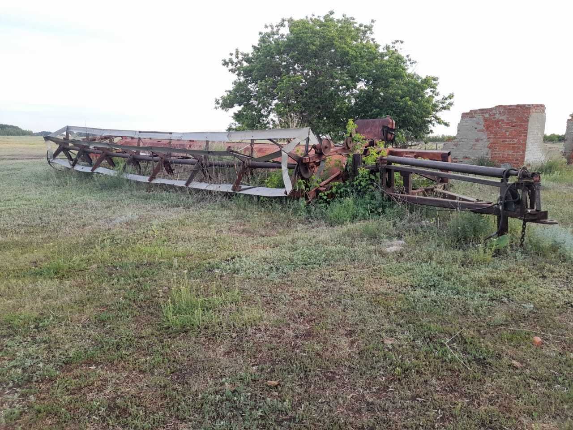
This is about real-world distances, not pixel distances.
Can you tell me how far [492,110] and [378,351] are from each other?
12546 mm

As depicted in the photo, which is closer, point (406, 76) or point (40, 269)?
point (40, 269)

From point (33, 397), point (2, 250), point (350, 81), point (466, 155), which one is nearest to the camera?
point (33, 397)

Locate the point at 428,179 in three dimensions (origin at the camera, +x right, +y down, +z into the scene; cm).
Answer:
(260, -65, 776)

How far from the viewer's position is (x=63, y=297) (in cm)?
373

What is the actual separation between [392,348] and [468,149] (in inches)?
494

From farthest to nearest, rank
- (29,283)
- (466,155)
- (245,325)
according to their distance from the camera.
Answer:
1. (466,155)
2. (29,283)
3. (245,325)

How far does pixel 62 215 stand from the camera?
7133 mm

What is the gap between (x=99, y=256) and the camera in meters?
4.85

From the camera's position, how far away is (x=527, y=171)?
4746 millimetres

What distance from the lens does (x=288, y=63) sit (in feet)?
64.1

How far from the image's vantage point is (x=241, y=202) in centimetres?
772

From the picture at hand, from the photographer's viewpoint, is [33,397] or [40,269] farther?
[40,269]

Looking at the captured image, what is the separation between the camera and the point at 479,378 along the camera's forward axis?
8.31ft

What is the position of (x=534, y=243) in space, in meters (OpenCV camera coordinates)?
(2.77, 0.32, 4.74)

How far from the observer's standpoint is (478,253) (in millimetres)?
4566

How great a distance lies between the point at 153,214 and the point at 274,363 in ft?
16.3

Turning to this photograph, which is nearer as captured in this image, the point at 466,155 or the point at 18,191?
the point at 18,191

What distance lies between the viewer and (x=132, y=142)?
1215 cm

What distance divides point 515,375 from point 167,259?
353cm

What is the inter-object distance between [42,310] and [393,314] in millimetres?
2846

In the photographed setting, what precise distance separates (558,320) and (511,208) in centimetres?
177

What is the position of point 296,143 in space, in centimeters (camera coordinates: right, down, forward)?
(15, -116, 682)
